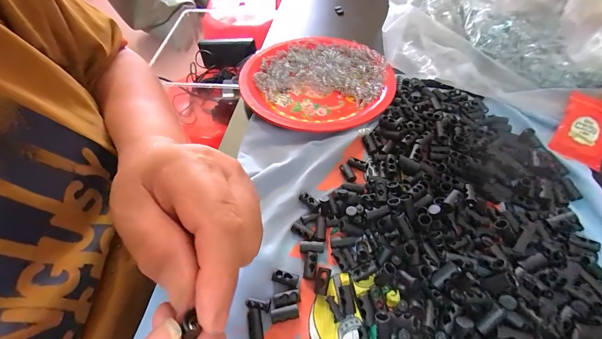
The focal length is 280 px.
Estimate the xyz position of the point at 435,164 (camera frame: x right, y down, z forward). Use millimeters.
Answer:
(116, -4, 243)

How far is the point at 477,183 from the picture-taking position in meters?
0.226

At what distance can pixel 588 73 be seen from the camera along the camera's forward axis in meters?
0.287

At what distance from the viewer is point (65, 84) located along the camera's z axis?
0.199 meters

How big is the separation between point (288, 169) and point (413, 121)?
0.421 ft

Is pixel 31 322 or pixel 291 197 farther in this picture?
pixel 291 197

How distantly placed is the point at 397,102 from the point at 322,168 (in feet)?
0.377

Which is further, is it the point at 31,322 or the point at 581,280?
the point at 581,280

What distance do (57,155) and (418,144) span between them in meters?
0.269

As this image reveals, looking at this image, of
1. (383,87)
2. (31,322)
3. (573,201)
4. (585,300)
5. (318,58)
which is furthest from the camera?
(318,58)

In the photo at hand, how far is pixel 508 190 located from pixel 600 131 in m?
0.116

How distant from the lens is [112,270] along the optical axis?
0.621 feet

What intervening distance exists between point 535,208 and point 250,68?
29.8 cm

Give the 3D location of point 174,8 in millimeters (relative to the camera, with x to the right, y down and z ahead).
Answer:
(-804, -1024, 1788)

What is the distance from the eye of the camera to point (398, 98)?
29.6 cm

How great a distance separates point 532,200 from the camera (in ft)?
0.729

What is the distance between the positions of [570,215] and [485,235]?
6.9cm

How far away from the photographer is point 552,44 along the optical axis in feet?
0.982

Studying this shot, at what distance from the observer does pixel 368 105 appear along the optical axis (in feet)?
0.950

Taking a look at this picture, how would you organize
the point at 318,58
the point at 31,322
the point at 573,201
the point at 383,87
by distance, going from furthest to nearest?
the point at 318,58 > the point at 383,87 > the point at 573,201 > the point at 31,322

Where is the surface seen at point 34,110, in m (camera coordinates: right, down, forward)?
(-0.163, -0.036, 0.173)

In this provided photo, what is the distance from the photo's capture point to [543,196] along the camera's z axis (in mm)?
221

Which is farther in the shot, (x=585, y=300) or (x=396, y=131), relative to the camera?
(x=396, y=131)
